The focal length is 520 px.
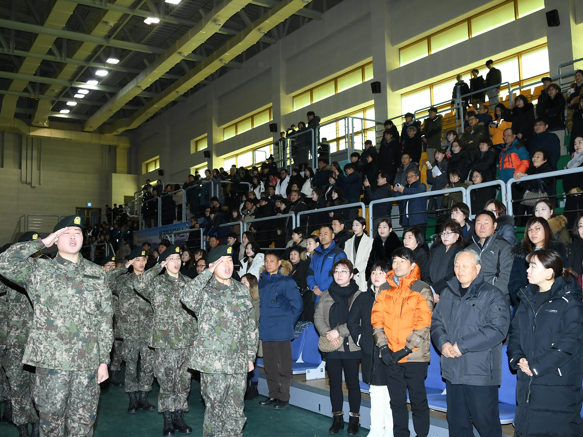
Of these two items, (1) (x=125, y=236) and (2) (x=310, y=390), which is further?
(1) (x=125, y=236)

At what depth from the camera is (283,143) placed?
15959 millimetres

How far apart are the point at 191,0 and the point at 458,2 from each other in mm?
8154

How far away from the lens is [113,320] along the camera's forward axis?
7947 millimetres

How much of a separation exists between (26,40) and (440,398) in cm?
2066

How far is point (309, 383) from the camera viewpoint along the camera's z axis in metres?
6.37

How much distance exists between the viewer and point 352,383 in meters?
5.29

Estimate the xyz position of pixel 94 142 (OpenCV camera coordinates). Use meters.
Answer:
(-10.75, -4.13, 27.96)

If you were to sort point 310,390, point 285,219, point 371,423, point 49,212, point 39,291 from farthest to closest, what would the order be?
1. point 49,212
2. point 285,219
3. point 310,390
4. point 371,423
5. point 39,291

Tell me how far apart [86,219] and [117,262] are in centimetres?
2009

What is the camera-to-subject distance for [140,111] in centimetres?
2484

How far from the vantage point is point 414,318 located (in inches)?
180

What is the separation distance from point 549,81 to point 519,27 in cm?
313

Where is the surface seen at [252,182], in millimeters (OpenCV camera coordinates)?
(-1087, -1022, 14505)

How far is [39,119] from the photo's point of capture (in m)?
24.2

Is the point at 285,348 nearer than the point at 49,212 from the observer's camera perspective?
Yes

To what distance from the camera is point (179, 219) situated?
16.1 m

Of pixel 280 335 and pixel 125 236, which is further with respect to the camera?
pixel 125 236

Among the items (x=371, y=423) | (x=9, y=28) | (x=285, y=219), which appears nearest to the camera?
(x=371, y=423)

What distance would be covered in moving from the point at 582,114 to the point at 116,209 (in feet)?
62.3

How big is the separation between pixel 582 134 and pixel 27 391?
25.5 ft

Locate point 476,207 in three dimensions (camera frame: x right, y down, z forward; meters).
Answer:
(2.56, -0.15, 7.20)

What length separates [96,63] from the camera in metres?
19.3
